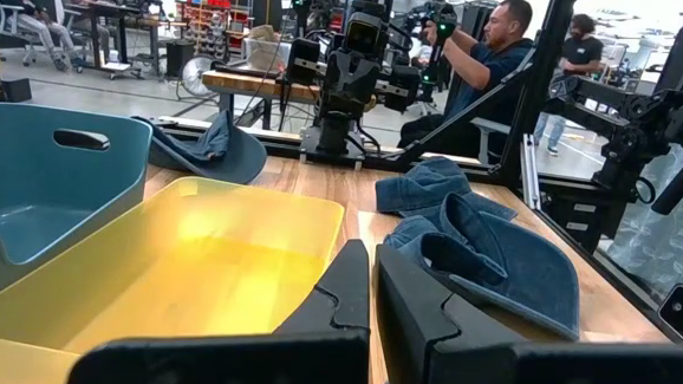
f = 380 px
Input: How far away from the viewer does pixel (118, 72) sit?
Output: 453 centimeters, roughly.
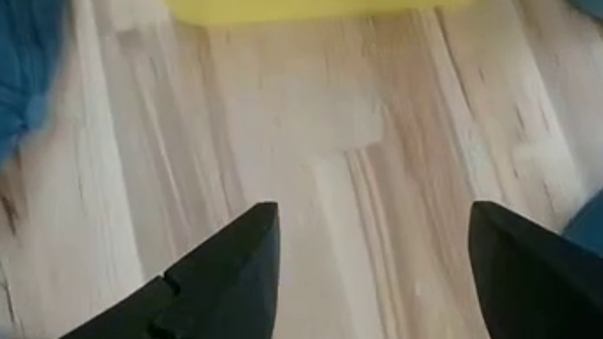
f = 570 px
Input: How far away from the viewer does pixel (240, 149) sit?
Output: 28 centimeters, roughly.
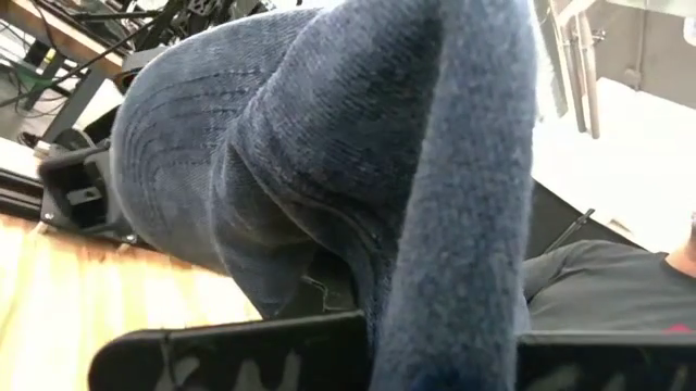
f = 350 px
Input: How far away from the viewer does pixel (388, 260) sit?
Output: 8 centimeters, roughly.
